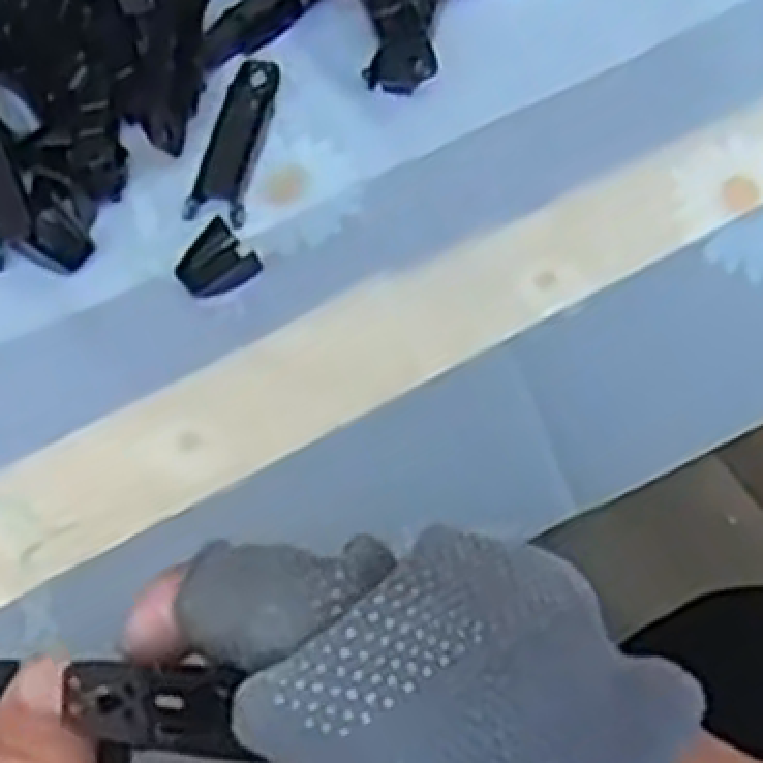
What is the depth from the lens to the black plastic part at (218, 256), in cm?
44.0
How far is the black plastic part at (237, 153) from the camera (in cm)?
46.7
